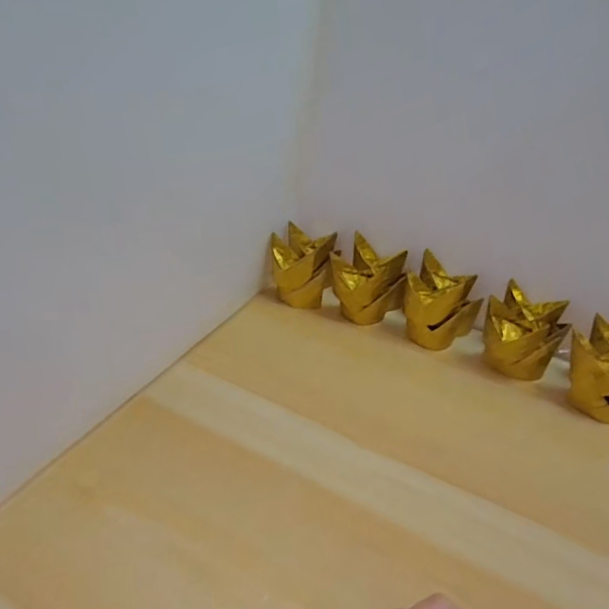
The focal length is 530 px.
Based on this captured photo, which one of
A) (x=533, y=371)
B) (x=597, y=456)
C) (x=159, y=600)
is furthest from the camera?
(x=533, y=371)

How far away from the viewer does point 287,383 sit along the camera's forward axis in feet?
1.504

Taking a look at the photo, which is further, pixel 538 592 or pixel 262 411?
pixel 262 411

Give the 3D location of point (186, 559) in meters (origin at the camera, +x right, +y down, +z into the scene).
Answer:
(-0.071, 0.154, 0.322)

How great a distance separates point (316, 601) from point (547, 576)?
0.473 ft

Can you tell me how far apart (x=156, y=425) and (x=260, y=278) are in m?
0.226

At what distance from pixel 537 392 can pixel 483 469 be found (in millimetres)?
109

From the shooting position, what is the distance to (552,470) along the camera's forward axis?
408 mm

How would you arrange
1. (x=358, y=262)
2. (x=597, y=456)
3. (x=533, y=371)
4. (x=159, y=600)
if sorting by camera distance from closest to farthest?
(x=159, y=600), (x=597, y=456), (x=533, y=371), (x=358, y=262)

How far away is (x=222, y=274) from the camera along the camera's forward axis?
58.3 centimetres

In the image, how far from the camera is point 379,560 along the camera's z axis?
32.8 cm

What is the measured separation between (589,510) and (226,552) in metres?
0.259

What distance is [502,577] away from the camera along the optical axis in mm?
326

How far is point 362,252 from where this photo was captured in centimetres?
55.7

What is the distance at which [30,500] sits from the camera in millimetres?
354

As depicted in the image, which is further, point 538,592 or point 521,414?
point 521,414

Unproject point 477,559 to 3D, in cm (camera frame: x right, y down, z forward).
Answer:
(10.8, 16.0, 33.4)

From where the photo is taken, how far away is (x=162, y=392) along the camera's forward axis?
0.442m

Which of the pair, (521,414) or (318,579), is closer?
(318,579)

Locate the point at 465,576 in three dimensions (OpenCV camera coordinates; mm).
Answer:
(98, 165, 325)

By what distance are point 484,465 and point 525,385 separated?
0.106 metres

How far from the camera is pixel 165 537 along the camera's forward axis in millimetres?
333

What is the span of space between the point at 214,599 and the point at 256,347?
23.2cm
